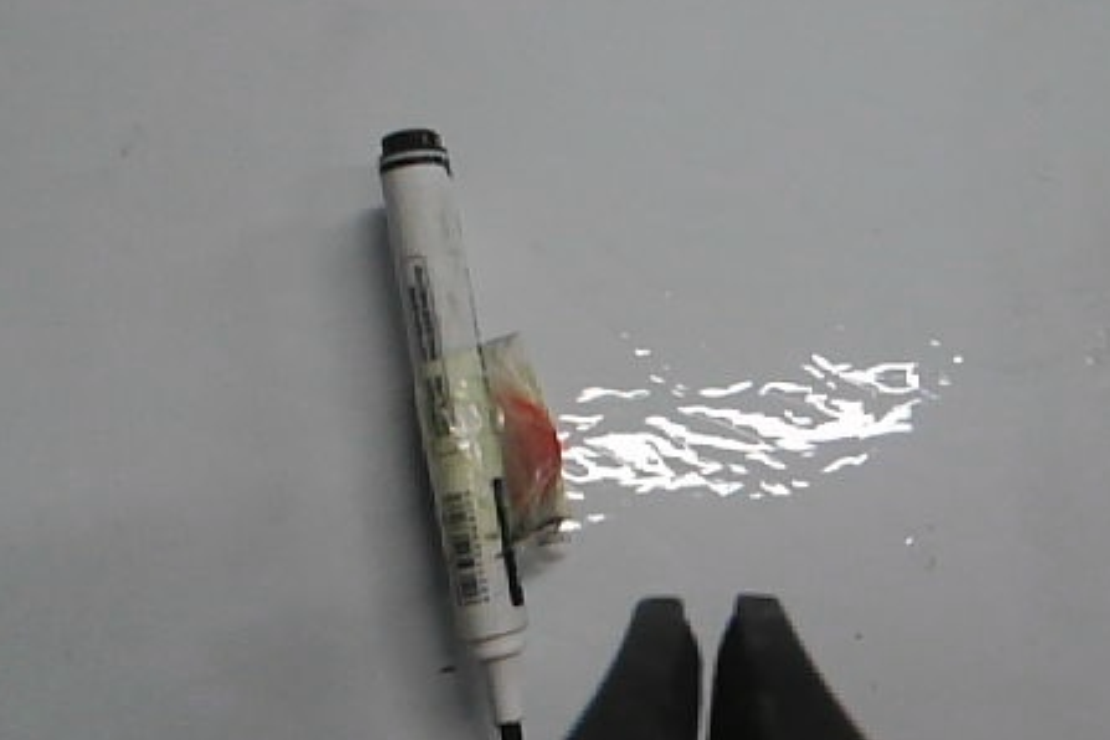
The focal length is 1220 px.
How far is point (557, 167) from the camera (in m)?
0.30
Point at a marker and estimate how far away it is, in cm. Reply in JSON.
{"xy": [460, 435], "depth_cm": 26.2}
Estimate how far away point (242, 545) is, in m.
0.28
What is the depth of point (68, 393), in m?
0.27
